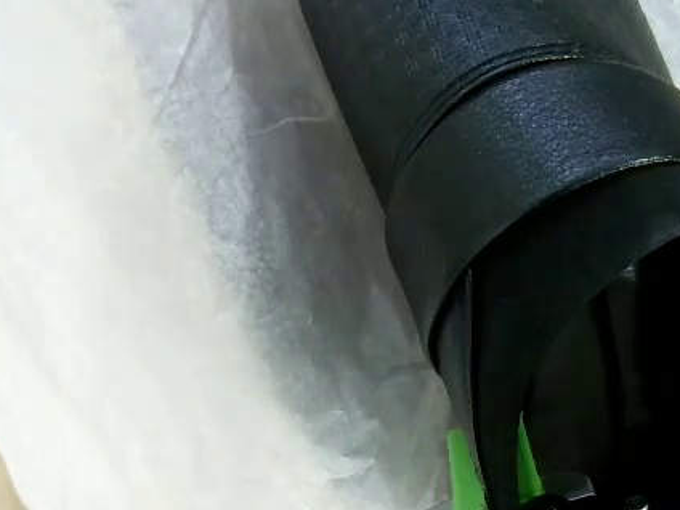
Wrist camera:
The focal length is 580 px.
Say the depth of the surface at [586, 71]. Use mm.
90 millimeters

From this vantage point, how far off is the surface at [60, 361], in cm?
21.2 centimeters

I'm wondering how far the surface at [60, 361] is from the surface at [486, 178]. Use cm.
18.9 centimeters

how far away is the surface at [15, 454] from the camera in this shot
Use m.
0.251 meters

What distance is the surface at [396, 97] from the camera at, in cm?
11.2 centimeters

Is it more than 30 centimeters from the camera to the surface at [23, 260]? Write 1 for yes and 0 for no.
0

